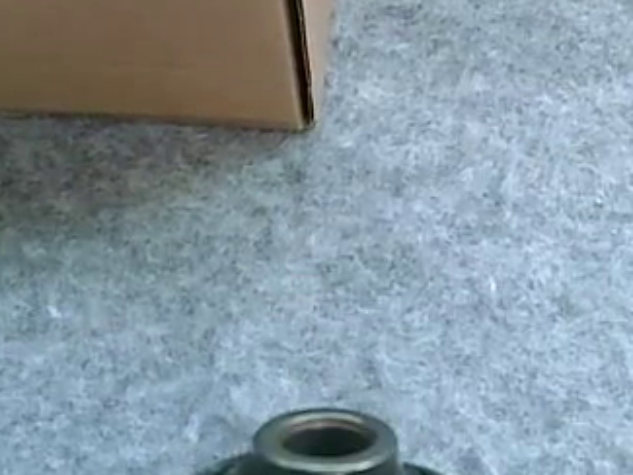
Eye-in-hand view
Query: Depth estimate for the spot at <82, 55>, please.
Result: 0.197m.
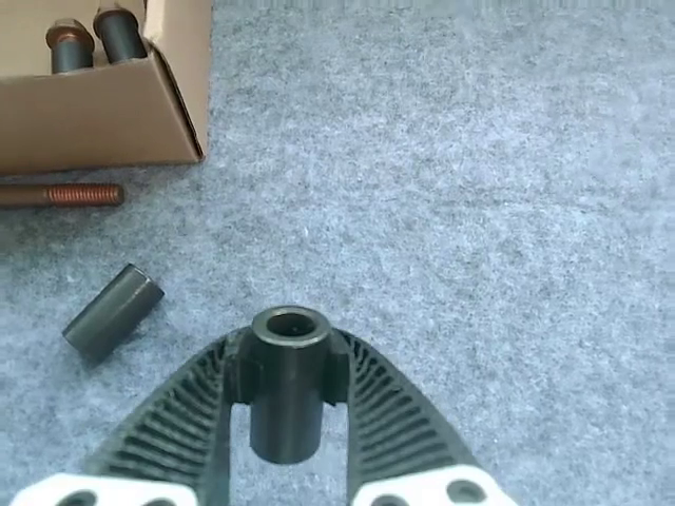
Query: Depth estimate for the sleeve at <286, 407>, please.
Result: 0.112m.
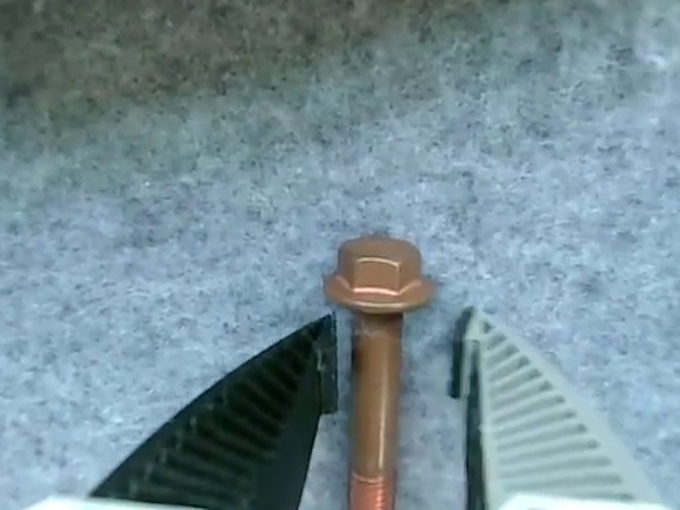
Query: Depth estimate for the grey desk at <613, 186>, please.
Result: 0.116m.
